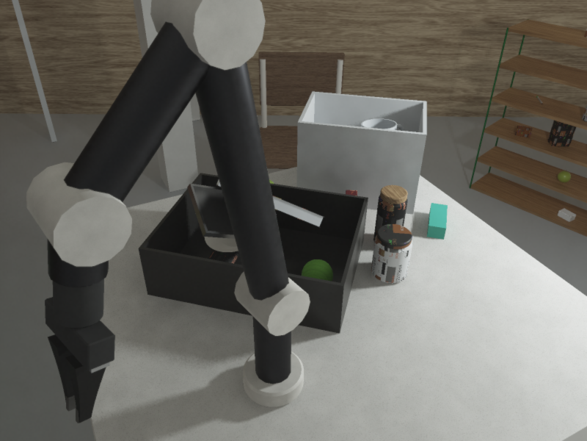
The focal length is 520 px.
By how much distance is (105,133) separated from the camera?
0.50m

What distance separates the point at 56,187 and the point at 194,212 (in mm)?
712

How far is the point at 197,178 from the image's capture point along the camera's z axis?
122.0 centimetres

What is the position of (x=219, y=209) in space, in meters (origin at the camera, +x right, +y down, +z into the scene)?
(-0.154, -0.024, 1.086)

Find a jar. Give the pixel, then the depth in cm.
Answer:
[391,206], 113.1 cm

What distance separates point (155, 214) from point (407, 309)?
658 mm

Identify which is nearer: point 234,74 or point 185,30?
point 185,30

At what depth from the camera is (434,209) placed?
4.209 ft

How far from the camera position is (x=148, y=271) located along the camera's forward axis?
40.73 inches

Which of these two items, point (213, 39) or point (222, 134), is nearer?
point (213, 39)

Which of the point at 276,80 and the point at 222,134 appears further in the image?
the point at 276,80

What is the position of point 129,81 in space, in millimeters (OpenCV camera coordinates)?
(-158, -134, 504)

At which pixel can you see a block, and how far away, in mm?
(437, 221), 1240 mm

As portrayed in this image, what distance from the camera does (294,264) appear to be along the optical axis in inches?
45.41

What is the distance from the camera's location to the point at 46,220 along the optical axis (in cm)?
49.9

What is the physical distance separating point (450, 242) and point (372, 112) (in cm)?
40.9

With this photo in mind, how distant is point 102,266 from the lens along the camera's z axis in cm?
55.5

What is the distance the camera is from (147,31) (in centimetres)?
256.5

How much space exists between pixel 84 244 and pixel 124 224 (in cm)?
4.2
